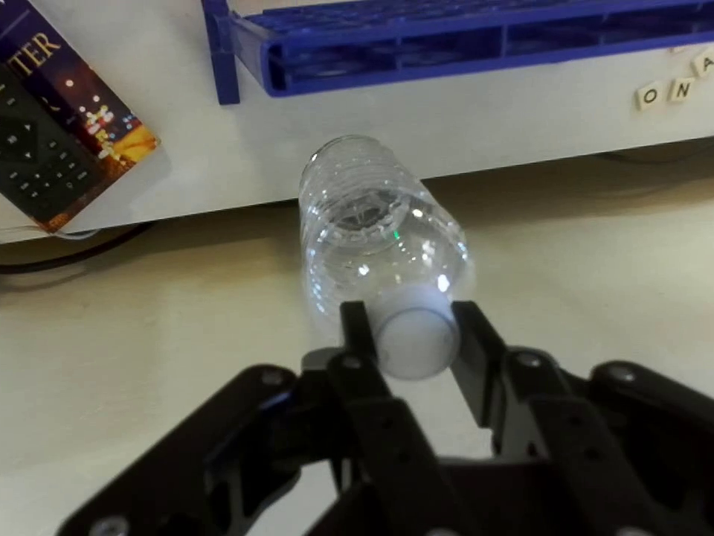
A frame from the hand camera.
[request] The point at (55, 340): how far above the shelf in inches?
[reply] 3.3 inches.
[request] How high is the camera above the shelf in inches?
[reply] 16.5 inches.
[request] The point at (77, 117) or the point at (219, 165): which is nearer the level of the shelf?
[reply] The point at (219, 165).
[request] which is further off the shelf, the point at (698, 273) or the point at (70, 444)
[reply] The point at (70, 444).
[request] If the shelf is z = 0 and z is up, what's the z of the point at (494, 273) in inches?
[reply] 2.7 inches.
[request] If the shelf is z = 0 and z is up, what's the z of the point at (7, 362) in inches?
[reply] 4.2 inches.
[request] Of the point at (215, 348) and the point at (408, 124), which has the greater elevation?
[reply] The point at (215, 348).
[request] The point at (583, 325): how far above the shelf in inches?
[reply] 6.0 inches.
